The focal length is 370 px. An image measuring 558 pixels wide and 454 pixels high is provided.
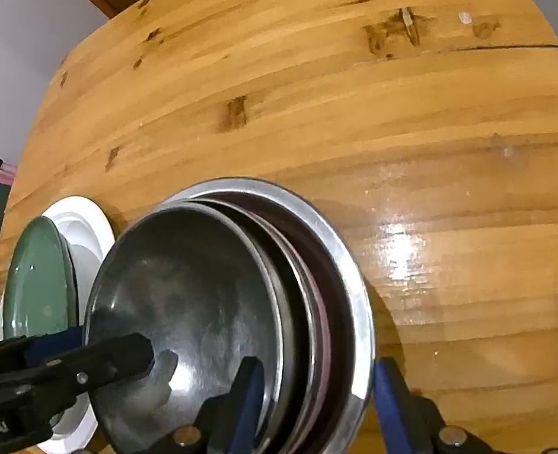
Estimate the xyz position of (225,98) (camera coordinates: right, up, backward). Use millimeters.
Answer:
(-43, 101, -271)

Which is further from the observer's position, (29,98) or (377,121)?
(29,98)

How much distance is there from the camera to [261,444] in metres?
0.103

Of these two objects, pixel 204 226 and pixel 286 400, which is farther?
pixel 204 226

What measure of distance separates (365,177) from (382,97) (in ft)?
0.189

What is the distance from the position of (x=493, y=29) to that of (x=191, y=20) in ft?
1.003

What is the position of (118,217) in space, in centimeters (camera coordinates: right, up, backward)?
(-13.3, 1.1, -28.1)

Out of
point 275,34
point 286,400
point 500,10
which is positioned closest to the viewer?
point 286,400

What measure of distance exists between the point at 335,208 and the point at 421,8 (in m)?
0.178

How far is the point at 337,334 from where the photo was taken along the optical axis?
0.398 feet

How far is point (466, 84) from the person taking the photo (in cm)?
18.9

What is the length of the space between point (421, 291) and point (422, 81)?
5.17 inches

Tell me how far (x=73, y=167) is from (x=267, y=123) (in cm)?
24.6

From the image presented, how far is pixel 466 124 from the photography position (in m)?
0.181

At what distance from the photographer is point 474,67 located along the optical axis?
0.190 metres

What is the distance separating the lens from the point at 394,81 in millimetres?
211

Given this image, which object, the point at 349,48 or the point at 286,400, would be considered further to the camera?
the point at 349,48

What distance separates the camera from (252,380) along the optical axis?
101 mm

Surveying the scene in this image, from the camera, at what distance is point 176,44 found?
0.345 meters

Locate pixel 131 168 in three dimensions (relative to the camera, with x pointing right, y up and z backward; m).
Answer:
(-0.128, 0.053, -0.295)

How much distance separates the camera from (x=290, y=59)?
257mm

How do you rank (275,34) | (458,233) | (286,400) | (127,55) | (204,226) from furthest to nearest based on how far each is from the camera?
(127,55), (275,34), (458,233), (204,226), (286,400)

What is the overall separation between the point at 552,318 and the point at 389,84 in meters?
0.166
